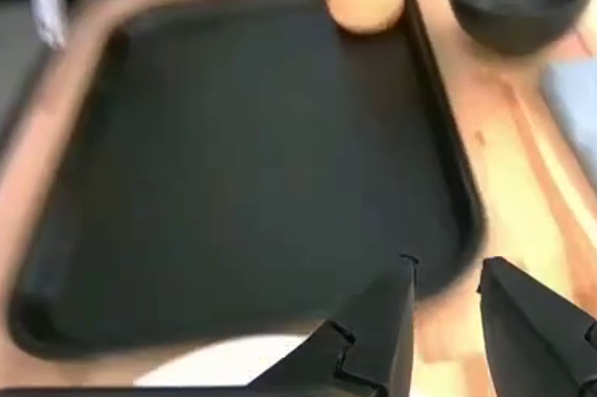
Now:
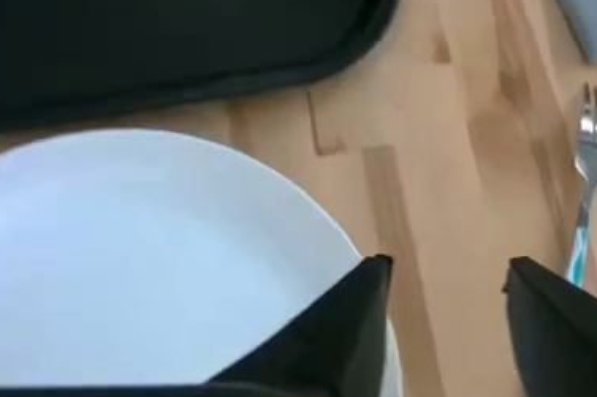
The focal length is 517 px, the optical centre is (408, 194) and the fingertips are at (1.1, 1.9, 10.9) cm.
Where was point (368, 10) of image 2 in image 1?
[463, 241]
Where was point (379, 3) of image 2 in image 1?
[471, 238]
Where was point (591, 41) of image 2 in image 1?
out of view
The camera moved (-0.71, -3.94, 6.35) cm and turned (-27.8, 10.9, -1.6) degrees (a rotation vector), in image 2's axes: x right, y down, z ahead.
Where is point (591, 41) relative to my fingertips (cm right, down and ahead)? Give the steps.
Same point in image 1: out of view, so can't triangulate
Estimated depth: about 30.8 cm
Right of the camera = (x - centre x) * depth / focal length = (591 - 408) * 30.8 / 517 = 10.9 cm
Down from the camera = (y - centre y) * depth / focal length = (41 - 194) * 30.8 / 517 = -9.1 cm
Offset = (right, down, depth) - fingertips = (10.9, -9.1, 30.8) - (1.1, 1.9, 10.9) = (9.8, -11.0, 19.9) cm
Between the fingers? no
